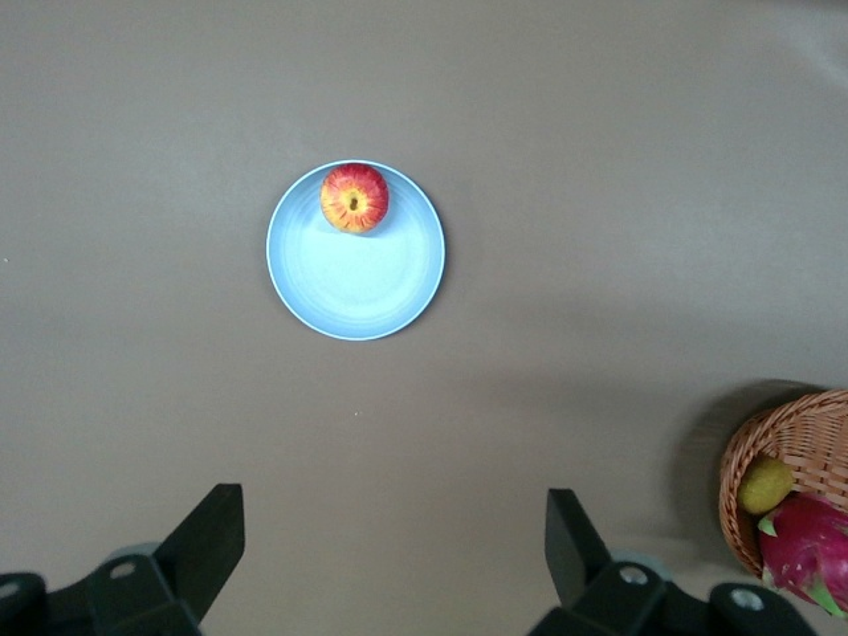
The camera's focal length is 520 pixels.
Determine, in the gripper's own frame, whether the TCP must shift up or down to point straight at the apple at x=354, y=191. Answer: Up
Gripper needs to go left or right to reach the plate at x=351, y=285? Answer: Left
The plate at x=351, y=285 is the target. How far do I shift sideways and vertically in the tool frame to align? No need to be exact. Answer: Left: 8 cm; up: 7 cm
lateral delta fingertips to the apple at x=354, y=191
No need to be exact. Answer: Left: 7 cm
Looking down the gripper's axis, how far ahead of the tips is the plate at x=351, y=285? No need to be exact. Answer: 44 cm
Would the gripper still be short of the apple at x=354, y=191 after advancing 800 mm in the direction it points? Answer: No
